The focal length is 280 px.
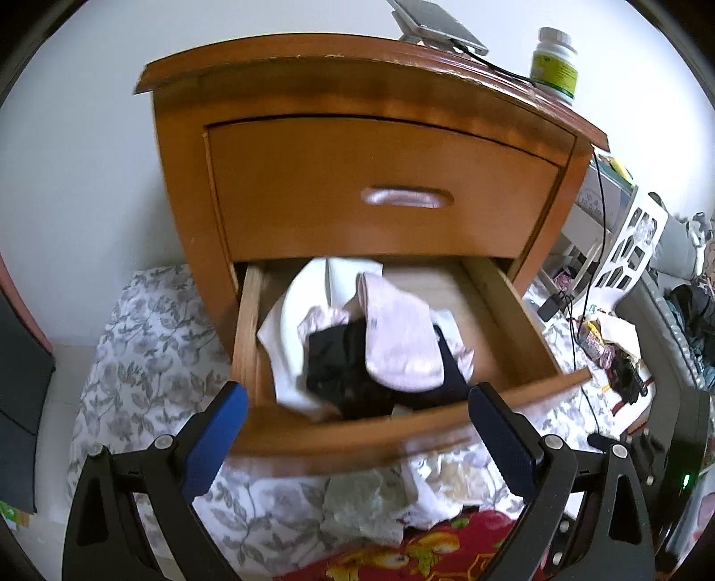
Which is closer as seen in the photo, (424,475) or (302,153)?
(302,153)

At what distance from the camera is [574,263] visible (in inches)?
34.52

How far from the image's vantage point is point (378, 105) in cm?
17.6

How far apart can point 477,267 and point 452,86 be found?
31.0 cm

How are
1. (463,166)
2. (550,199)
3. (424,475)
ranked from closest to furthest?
(463,166) < (550,199) < (424,475)

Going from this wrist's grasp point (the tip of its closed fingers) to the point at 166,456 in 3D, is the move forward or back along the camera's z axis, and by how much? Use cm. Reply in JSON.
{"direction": "back", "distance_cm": 7.4}

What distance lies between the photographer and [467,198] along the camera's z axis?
0.257 meters

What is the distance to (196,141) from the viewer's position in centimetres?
16.5

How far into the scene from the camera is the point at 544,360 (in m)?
0.277

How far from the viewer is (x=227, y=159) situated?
0.621ft

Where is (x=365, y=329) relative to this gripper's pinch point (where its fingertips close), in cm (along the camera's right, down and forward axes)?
(0.9, -1.1, 15.6)

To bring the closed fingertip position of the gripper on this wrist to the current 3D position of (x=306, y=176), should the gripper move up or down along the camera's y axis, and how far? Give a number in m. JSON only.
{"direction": "up", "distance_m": 0.150}

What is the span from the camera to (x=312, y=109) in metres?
0.172

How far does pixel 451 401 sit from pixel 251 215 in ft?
0.849

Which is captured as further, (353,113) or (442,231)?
(442,231)

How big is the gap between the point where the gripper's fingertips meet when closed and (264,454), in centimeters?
9.1

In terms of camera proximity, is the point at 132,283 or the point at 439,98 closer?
the point at 439,98

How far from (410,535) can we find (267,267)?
445mm

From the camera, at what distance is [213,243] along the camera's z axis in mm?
242

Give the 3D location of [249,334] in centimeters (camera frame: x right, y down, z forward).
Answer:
(-11.5, 2.9, 27.7)

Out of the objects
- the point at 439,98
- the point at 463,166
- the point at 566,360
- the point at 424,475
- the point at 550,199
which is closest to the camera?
the point at 439,98

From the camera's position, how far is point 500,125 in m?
0.193

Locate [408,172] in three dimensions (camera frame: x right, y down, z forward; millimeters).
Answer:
(48, -125, 229)

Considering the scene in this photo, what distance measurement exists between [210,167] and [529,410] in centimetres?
37.0

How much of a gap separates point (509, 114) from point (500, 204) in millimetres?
109

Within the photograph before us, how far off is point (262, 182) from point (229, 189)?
0.031 m

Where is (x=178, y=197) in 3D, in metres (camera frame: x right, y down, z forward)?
(-0.162, -0.100, 0.196)
